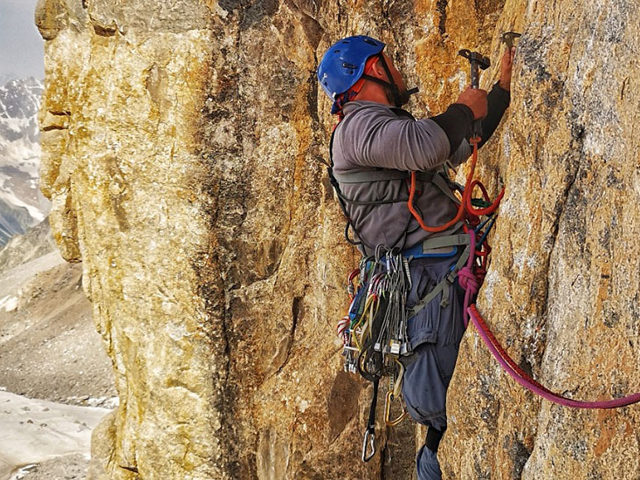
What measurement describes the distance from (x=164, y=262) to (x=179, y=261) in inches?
6.7

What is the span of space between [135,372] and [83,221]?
180cm

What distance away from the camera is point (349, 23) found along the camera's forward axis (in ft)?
19.6

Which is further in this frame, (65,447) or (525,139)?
(65,447)

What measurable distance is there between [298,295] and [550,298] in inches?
148

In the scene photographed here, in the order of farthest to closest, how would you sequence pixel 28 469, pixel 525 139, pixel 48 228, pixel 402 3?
pixel 48 228 → pixel 28 469 → pixel 402 3 → pixel 525 139

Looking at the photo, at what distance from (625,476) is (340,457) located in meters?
4.29

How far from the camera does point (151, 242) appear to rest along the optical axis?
654 centimetres

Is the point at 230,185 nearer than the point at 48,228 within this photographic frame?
Yes

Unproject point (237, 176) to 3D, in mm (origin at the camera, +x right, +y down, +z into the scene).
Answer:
(-862, -659, 6424)

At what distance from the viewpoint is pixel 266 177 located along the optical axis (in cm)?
645

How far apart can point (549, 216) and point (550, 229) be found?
0.07 metres

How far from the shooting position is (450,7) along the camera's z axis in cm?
540

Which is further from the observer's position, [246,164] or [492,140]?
[246,164]

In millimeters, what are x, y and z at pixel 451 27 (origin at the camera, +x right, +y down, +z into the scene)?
(1169, -1884, 5432)

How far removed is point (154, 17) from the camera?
21.1 ft

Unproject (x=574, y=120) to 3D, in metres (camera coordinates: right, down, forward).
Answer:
(1.23, -0.57, 2.94)

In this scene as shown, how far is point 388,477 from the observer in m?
6.37

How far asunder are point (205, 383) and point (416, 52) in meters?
3.91

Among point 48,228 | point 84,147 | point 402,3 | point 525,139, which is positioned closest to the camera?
point 525,139

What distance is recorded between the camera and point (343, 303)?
629cm

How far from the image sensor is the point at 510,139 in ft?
11.6

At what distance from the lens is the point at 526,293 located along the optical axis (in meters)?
3.14
